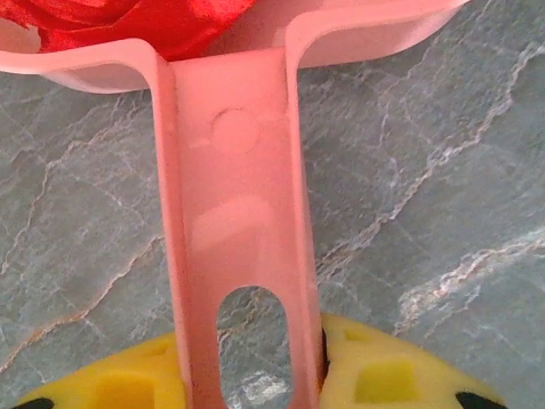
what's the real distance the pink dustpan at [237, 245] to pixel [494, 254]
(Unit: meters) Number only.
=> 0.074
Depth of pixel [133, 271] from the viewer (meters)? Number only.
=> 0.127
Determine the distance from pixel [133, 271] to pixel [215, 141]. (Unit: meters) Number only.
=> 0.061
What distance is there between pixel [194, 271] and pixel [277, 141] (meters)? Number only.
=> 0.028
